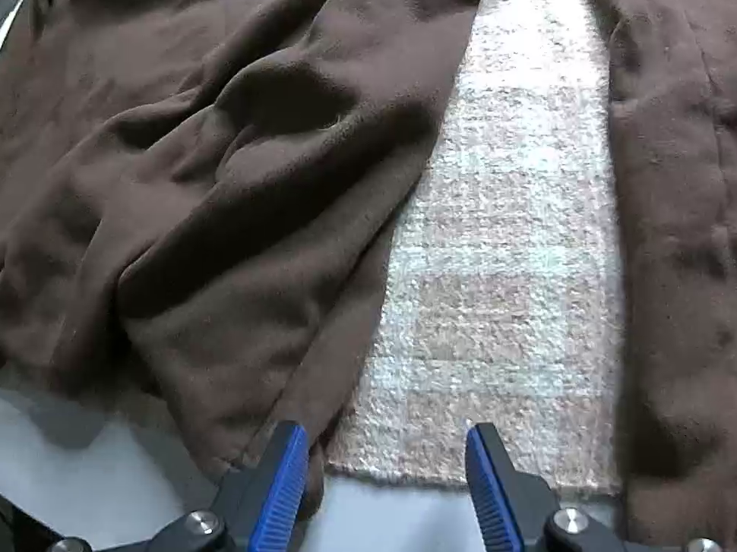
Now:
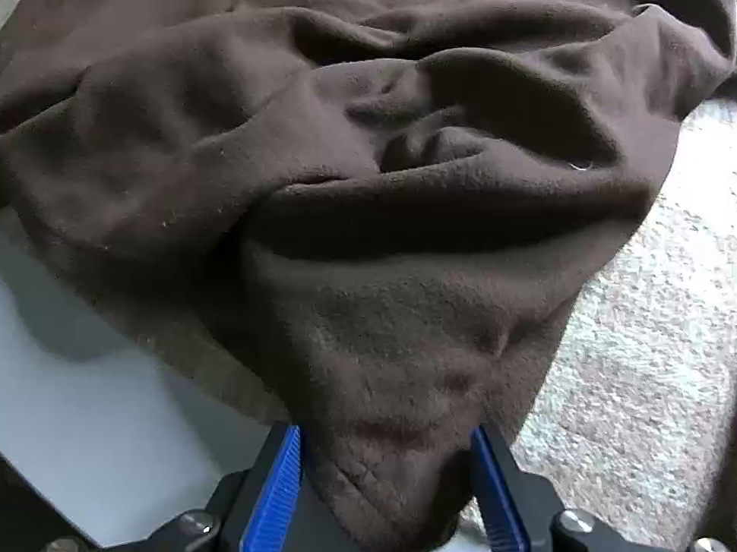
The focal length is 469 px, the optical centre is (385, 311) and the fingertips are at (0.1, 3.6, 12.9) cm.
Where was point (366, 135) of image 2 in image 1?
[192, 189]
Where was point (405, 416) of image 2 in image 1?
[252, 401]
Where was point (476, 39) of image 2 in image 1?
[251, 55]
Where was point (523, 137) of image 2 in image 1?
[290, 124]
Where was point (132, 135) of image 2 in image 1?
[48, 275]
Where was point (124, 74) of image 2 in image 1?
[21, 239]
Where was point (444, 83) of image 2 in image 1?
[235, 111]
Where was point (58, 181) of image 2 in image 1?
[22, 328]
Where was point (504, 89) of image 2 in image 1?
[267, 92]
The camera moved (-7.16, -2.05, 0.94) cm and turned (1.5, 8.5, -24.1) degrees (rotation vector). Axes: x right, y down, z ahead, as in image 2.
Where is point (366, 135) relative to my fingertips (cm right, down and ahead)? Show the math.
Same point in image 1: (192, 189)
Lens distortion: too large to triangulate
Estimated depth ≈ 14.8 cm
Right of the camera ≈ -0.6 cm
Down from the camera ≈ -5.9 cm
Offset = (right, down, depth) − fingertips = (-0.6, -5.9, 14.8) − (0.1, 3.6, 12.9) = (-0.7, -9.5, 1.9) cm
Is that point where the fingertips would close? no
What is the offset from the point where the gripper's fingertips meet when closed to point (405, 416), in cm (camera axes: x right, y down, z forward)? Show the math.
Same point in image 1: (252, 401)
Lens distortion: small
Without the rotation = (252, 401) rotated by (-1.5, -8.5, 24.1) degrees = (144, 338)
Shift in x = 144 − 405 = -261 px
Pixels from centre = 144 − 385 = -241 px
Depth = (focal length × move right − pixels from centre × move ahead) / shift = (469 × (-7.16) − (-241) × 0.94) / (-261) = (-3358.04 − (-226.54)) / (-261) = -3131.5 / (-261) = 12.0 cm
Right of the camera = (x − centre x) × depth / focal length = (405 − 385) × 12.0 / 469 = 0.5 cm
Down from the camera = (y − centre y) × depth / focal length = (416 − 311) × 12.0 / 469 = 2.7 cm
Offset = (right, down, depth) − fingertips = (0.5, 2.7, 12.0) − (0.1, 3.6, 12.9) = (0.4, -0.9, -0.9) cm
Is that point where the fingertips would close? maybe
